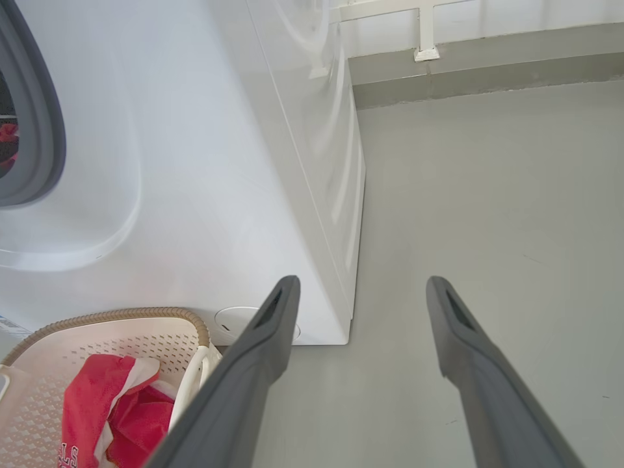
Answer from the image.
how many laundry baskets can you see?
there's one basket in view.
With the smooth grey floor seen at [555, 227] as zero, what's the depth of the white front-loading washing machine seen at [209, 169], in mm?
-261 mm
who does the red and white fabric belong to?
can't tell from the photo
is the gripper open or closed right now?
it's open
